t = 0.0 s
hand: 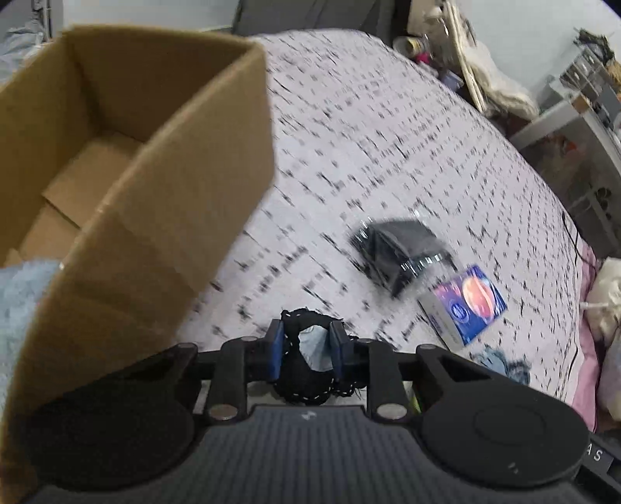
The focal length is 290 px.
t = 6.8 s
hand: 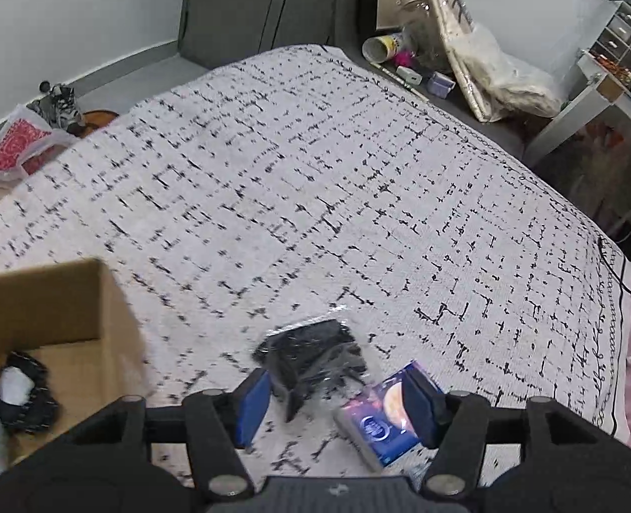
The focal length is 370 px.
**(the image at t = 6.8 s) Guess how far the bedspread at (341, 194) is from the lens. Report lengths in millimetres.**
367 millimetres

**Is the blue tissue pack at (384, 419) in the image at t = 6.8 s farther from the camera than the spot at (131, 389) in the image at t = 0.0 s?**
yes

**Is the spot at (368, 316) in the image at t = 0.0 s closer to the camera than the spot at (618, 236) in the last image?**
yes

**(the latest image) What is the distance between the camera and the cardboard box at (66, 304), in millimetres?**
181 millimetres

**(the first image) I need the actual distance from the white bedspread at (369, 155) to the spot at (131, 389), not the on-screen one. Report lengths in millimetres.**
268 millimetres

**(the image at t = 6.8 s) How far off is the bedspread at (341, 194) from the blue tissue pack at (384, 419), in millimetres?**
223 millimetres

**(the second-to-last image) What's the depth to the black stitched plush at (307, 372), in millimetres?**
128 millimetres

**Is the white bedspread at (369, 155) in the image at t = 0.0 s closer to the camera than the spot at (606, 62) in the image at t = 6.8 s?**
yes

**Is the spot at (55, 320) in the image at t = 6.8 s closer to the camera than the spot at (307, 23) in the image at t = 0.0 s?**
yes

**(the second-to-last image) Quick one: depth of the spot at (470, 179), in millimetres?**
314 millimetres

